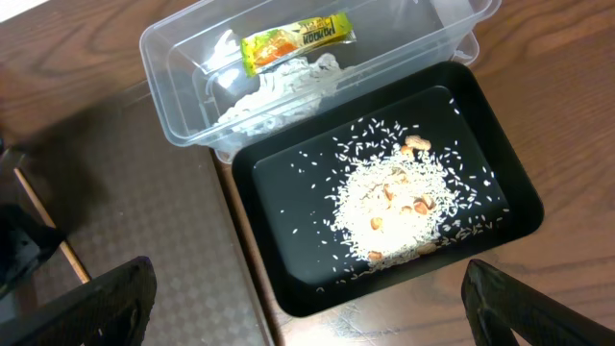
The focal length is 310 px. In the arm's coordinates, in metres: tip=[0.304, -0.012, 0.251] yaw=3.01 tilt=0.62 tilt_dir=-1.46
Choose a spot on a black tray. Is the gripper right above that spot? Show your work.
Black tray: at (424, 100)
Spot straight below the gripper: (344, 242)
Gap right in the picture: about 0.094 m
Gap up in the picture: about 0.161 m
Picture right, in the arm's axes = (cos(yaw), sin(yaw)) = (cos(3.01), sin(3.01)) = (-0.991, 0.131)
Picture up, in the arm's axes = (-sin(yaw), cos(yaw)) = (-0.131, -0.991)
Move = gap right * picture right + gap up * picture up = 0.094 * (-0.991, 0.131) + 0.161 * (-0.131, -0.991) = (-0.114, -0.147) m
New position = tip + move = (0.304, -0.012) + (-0.114, -0.147) = (0.190, -0.159) m
Length of the move = sqrt((-0.114)^2 + (-0.147)^2) = 0.186 m
Lined up (within 0.02 m)? 0.186 >= 0.02, so no
